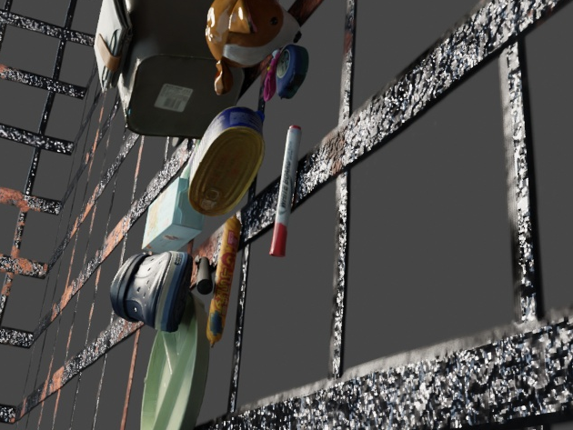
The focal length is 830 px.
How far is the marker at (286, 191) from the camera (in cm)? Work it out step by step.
Edges: (296, 125), (276, 257)
Physical size parallel to the image plane ≈ 14.4 cm
Apparent size = √((296 − 276)² + (257 − 125)²) = 134 px
Distance from the camera = focal length × physical size / apparent size = 830 × 14.4 / 134 = 89.2 cm
